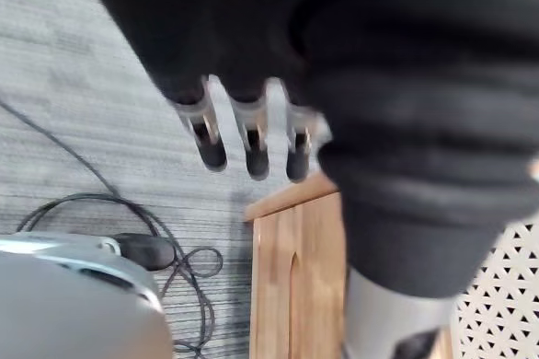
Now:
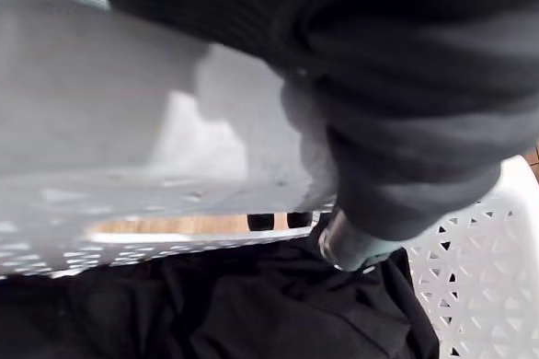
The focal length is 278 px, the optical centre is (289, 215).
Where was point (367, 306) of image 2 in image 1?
out of view
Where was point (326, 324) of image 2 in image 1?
out of view
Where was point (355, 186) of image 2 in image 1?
on the gripper
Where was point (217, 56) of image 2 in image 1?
out of view
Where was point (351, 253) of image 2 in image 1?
on the gripper
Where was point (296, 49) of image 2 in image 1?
on the gripper
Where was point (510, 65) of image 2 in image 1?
on the gripper
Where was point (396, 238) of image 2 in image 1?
on the gripper
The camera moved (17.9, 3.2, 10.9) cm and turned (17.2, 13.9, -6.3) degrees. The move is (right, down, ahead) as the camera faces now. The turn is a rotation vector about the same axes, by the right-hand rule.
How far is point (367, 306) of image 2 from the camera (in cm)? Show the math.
Same point in image 1: out of view, so can't triangulate
Depth ~ 15.7 cm
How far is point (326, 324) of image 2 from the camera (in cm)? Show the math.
Same point in image 1: out of view, so can't triangulate
Depth ~ 14.2 cm
